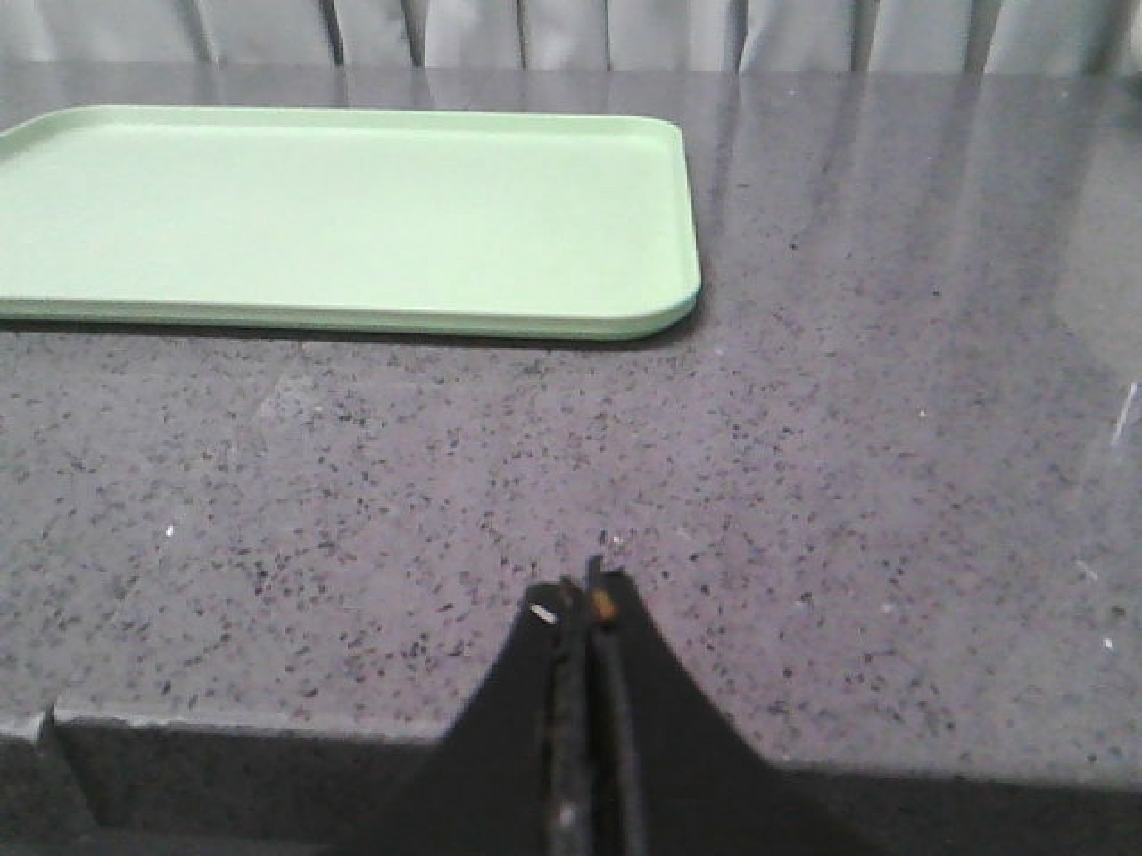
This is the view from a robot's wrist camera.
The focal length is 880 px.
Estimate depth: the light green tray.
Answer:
40 centimetres
